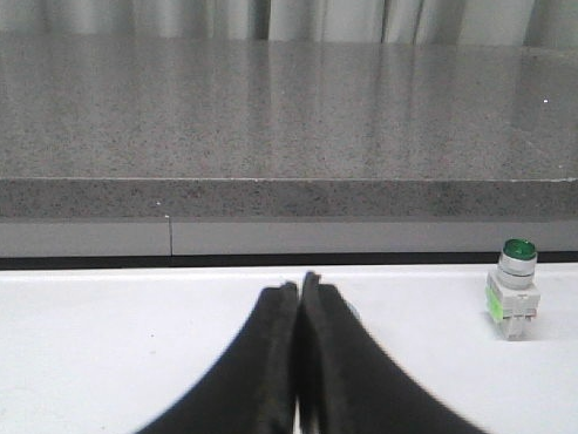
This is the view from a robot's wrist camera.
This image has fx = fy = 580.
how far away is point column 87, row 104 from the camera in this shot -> 26.1 inches
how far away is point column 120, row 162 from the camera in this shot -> 20.6 inches
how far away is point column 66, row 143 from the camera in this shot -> 21.9 inches
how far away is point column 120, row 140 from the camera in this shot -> 22.4 inches
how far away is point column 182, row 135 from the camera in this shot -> 23.2 inches
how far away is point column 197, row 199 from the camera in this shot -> 19.9 inches
